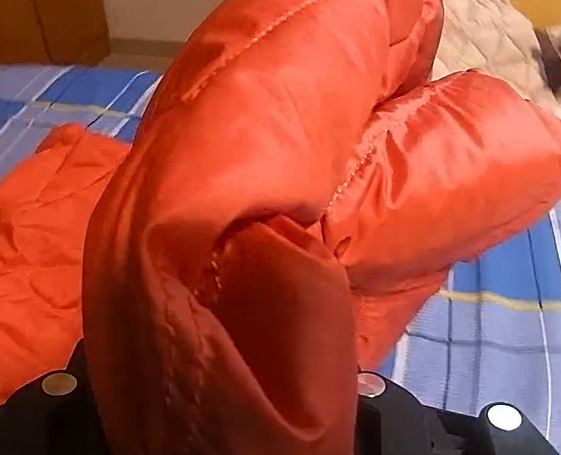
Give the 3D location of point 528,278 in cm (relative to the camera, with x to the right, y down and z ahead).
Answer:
(24.0, 5.2, 39.9)

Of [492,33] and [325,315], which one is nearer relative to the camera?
[325,315]

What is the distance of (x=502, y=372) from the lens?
33.4cm

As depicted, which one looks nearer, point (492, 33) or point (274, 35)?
point (274, 35)

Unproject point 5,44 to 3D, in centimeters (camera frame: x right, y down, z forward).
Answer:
(-82.5, -55.2, 114.5)

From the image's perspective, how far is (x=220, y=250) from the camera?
0.072 meters

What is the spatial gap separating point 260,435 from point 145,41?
1.843m

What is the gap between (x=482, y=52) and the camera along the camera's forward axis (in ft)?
2.845

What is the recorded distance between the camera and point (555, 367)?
33.4 cm

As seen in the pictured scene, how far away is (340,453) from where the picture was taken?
70 mm

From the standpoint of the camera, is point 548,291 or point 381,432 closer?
point 381,432

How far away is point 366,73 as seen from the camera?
0.097 meters

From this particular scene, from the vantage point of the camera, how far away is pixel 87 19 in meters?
1.497

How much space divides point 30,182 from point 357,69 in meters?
0.336

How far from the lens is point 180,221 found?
6.9 centimetres

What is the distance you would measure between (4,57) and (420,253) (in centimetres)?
146.2

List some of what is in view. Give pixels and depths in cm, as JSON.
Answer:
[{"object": "beige quilt", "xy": [482, 30], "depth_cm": 85.8}, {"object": "jacket", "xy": [288, 208], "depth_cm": 7.6}]
